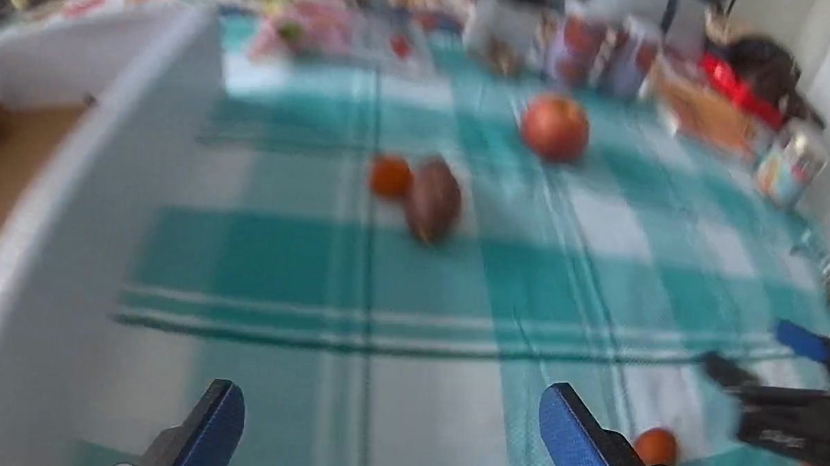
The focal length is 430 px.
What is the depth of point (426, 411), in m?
0.224
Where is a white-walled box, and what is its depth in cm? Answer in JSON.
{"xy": [68, 173], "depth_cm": 15.6}
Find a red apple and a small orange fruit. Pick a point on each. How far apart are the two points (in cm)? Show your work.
Red apple: pixel (555, 129), depth ≈ 35.9 cm
Small orange fruit: pixel (389, 176), depth ≈ 30.7 cm
Gap across the image ≈ 16.4 cm
Depth gap = 35.9 - 30.7 = 5.2 cm
Distance = √(gap across the image² + depth gap²) = √(16.4² + 5.2²) = 17.2 cm
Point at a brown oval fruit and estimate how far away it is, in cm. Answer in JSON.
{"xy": [434, 209], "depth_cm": 27.8}
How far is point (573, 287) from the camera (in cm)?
29.1
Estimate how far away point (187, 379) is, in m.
0.211
